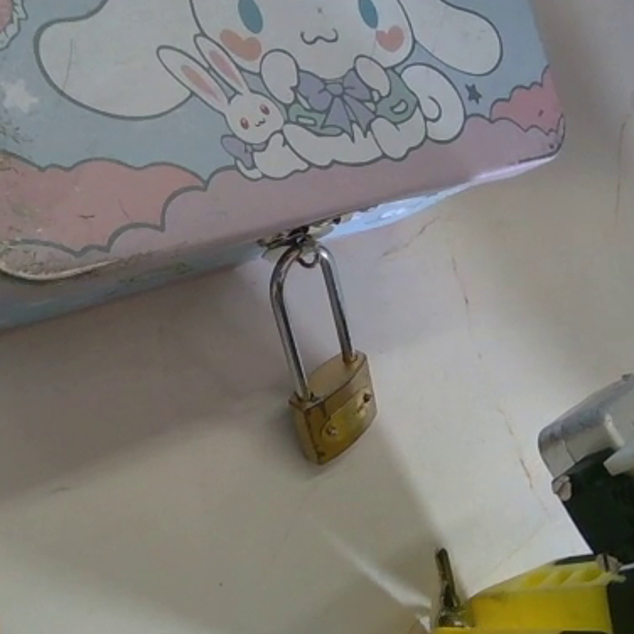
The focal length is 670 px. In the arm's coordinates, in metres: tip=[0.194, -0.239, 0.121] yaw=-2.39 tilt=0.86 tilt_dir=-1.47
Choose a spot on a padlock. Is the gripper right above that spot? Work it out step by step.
Padlock: at (331, 405)
Spot straight below the gripper: (98, 547)
Error right in the image ~ 0.063 m
Error up in the image ~ 0.040 m
Image right, in the arm's axes = (cos(yaw), sin(yaw)) = (cos(-2.39), sin(-2.39)) = (-0.731, -0.683)
Image up, in the arm's axes = (-sin(yaw), cos(yaw)) = (0.683, -0.731)
Move = error right * image right + error up * image up = 0.063 * (-0.731, -0.683) + 0.040 * (0.683, -0.731) = (-0.019, -0.072) m
Target = tip + move = (0.194, -0.239) + (-0.019, -0.072) = (0.175, -0.311) m
Length of the move = sqrt((-0.019)**2 + (-0.072)**2) = 0.074 m
Lined up (within 0.02 m)? 0.074 >= 0.02, so no
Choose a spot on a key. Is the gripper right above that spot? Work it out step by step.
Key: at (445, 577)
Spot straight below the gripper: (98, 547)
Error right in the image ~ 0.127 m
Error up in the image ~ -0.019 m
Image right, in the arm's axes = (cos(yaw), sin(yaw)) = (cos(-2.39), sin(-2.39)) = (-0.731, -0.683)
Image up, in the arm's axes = (-sin(yaw), cos(yaw)) = (0.683, -0.731)
Move = error right * image right + error up * image up = 0.127 * (-0.731, -0.683) + (-0.019) * (0.683, -0.731) = (-0.106, -0.073) m
Target = tip + move = (0.194, -0.239) + (-0.106, -0.073) = (0.088, -0.312) m
Length of the move = sqrt((-0.106)**2 + (-0.073)**2) = 0.129 m
Lined up (within 0.02 m)? 0.129 >= 0.02, so no
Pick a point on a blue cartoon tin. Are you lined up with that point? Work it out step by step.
Blue cartoon tin: at (108, 118)
Spot straight below the gripper: (98, 547)
Error right in the image ~ -0.025 m
Error up in the image ~ 0.082 m
Image right, in the arm's axes = (cos(yaw), sin(yaw)) = (cos(-2.39), sin(-2.39)) = (-0.731, -0.683)
Image up, in the arm's axes = (-sin(yaw), cos(yaw)) = (0.683, -0.731)
Move = error right * image right + error up * image up = -0.025 * (-0.731, -0.683) + 0.082 * (0.683, -0.731) = (0.074, -0.043) m
Target = tip + move = (0.194, -0.239) + (0.074, -0.043) = (0.268, -0.282) m
Length of the move = sqrt(0.074**2 + (-0.043)**2) = 0.086 m
Lined up (within 0.02 m)? 0.086 >= 0.02, so no
